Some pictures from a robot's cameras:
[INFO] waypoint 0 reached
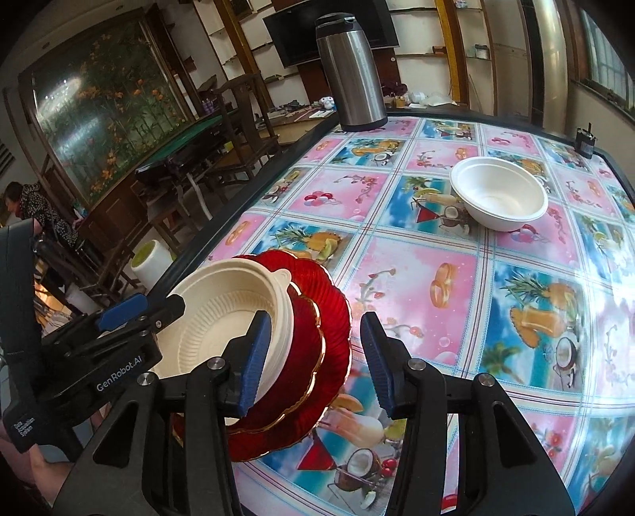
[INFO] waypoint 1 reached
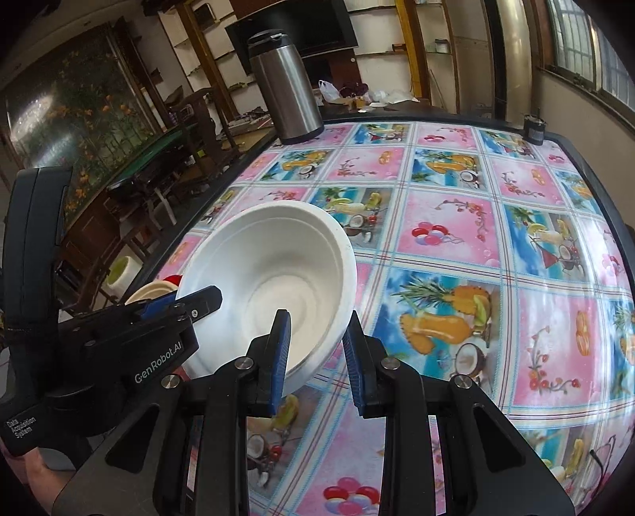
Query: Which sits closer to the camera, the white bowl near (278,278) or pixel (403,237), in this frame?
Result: The white bowl near (278,278)
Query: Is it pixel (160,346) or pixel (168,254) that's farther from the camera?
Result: Pixel (168,254)
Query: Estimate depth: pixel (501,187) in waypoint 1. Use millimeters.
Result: 287 millimetres
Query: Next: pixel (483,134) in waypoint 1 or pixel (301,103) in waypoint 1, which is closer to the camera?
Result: Pixel (483,134) in waypoint 1
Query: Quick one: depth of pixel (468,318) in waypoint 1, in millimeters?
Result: 196 millimetres
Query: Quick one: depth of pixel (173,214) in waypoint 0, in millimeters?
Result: 1822 millimetres
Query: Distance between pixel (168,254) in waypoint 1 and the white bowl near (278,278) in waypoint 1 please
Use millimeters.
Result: 343 millimetres
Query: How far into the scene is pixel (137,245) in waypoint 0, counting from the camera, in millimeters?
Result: 2257 millimetres
